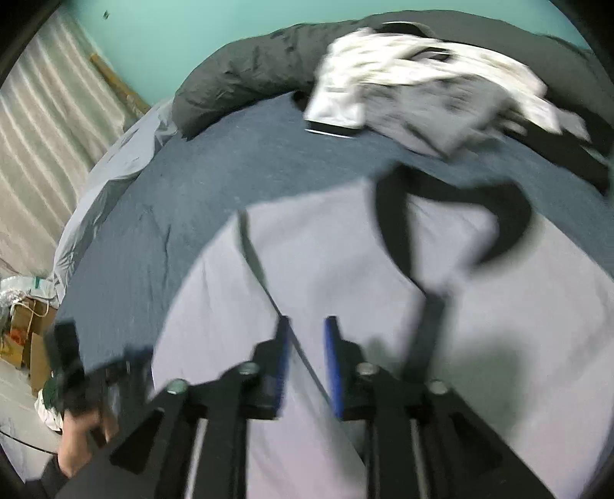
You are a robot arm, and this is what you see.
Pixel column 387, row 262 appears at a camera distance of 19.5 cm.
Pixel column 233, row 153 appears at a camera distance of 44.8 cm.
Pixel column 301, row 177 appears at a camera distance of 31.9 cm.
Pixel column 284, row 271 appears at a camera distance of 21.5 cm.
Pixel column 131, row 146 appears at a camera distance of 80.7 cm.
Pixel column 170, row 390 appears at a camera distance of 6.3 cm.
